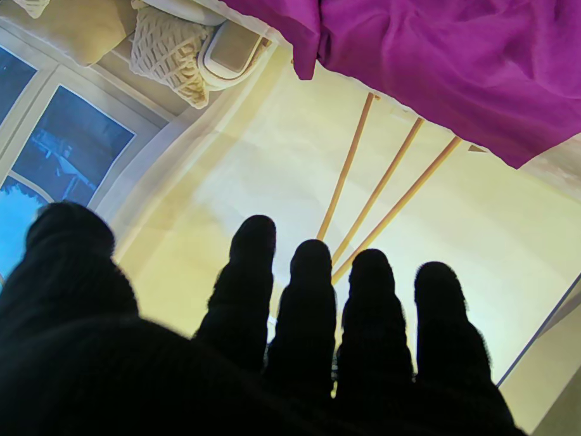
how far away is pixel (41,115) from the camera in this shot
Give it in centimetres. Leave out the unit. 74.1
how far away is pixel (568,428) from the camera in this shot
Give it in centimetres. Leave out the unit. 17.1
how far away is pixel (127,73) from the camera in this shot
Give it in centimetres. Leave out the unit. 74.3
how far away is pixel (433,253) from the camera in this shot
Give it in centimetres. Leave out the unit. 55.1
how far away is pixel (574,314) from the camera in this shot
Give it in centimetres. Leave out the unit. 46.9
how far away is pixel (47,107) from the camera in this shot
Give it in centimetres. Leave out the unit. 74.1
